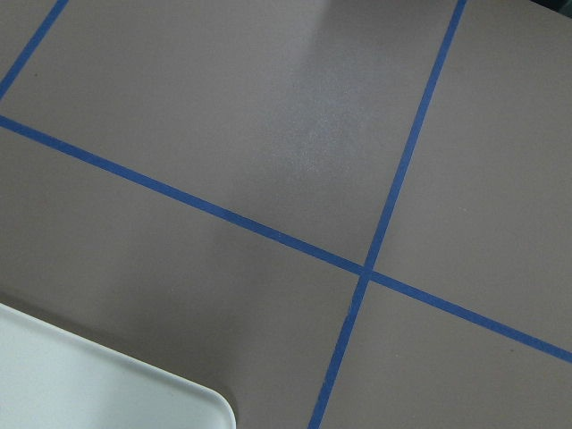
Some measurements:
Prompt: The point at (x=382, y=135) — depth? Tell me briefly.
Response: Roughly 44.7 cm.

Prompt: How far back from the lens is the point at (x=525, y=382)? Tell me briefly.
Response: Roughly 40.6 cm.

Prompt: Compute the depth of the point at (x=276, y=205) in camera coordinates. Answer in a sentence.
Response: The camera is 41.5 cm from the point at (x=276, y=205).

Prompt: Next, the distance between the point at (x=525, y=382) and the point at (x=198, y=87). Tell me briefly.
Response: Around 44.5 cm.

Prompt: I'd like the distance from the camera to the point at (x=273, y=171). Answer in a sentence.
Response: Its depth is about 42.3 cm.

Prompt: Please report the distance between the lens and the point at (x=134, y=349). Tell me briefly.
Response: Close to 36.8 cm.

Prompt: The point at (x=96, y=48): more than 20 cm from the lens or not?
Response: Yep

